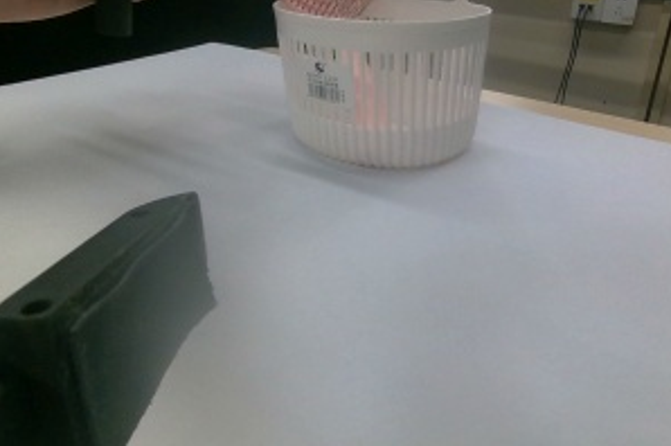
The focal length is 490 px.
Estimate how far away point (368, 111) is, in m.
0.317
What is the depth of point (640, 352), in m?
0.197
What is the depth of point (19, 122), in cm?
41.4
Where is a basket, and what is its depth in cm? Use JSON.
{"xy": [381, 88], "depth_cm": 30.9}
